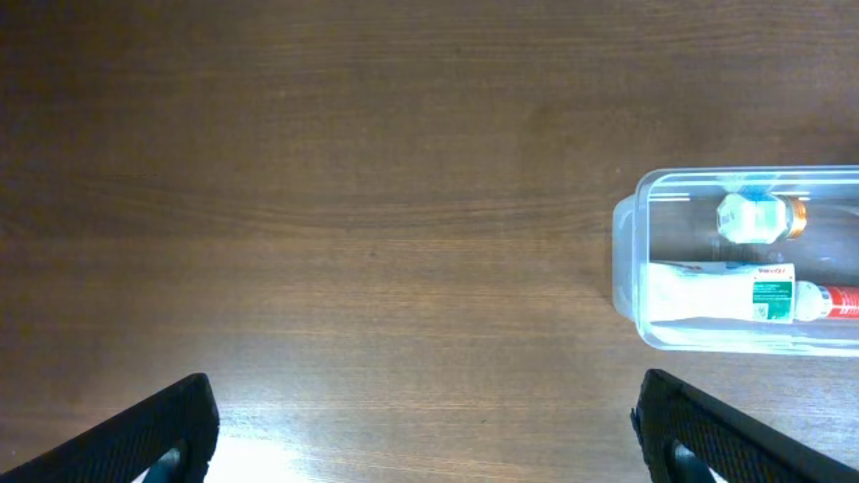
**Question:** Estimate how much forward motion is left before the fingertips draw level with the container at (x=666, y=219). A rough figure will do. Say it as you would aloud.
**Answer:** Three hundred nine millimetres.

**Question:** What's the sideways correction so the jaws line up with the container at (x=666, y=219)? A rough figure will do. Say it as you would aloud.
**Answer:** Right two hundred twenty-three millimetres.

